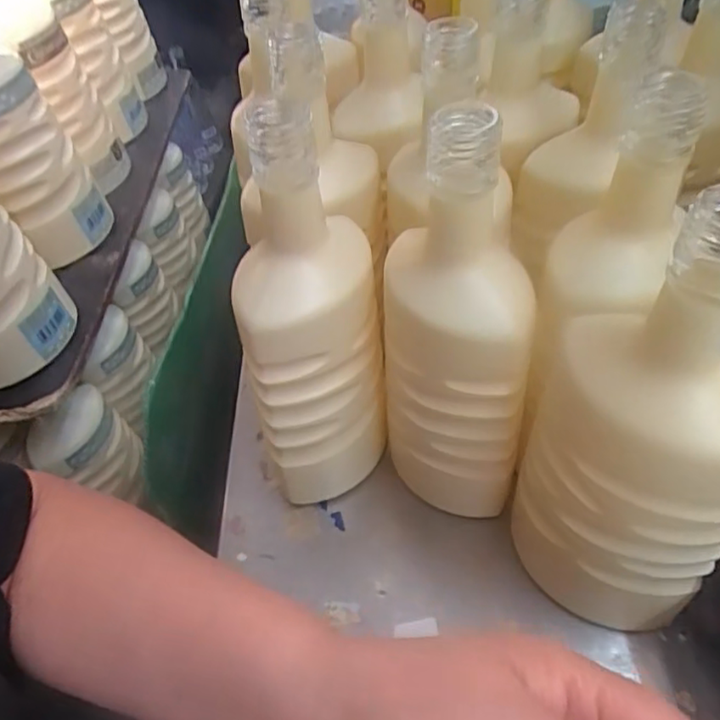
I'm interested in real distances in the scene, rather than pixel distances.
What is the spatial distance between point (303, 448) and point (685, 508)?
0.21 metres

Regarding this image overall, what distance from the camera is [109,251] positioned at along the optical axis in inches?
22.83

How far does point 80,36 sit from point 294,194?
1.513ft

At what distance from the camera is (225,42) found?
3.739 ft

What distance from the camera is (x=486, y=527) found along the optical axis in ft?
1.34

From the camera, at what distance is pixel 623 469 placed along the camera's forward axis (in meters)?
0.26

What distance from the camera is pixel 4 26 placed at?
1.735 ft

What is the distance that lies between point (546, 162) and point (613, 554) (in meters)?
0.24

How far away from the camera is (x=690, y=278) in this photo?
0.700ft

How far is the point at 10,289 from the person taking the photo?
0.45 m

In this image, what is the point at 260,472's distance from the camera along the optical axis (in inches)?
17.39

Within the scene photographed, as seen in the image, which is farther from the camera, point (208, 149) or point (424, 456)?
point (208, 149)

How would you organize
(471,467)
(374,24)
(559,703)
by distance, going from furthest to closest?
1. (374,24)
2. (471,467)
3. (559,703)

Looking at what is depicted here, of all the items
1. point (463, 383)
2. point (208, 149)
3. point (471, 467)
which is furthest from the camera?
point (208, 149)

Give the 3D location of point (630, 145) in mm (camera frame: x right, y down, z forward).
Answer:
(126, -100, 283)

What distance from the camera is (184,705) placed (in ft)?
0.82

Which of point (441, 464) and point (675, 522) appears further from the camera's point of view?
point (441, 464)

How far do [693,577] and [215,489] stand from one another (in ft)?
1.28

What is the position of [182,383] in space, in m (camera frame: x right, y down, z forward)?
(-0.164, 0.022, 0.563)

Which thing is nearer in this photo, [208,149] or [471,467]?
[471,467]

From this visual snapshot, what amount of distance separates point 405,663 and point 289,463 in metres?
0.19

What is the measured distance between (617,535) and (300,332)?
0.591 feet

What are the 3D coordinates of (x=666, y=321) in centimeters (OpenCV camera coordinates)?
(11.5, -1.4, 22.8)
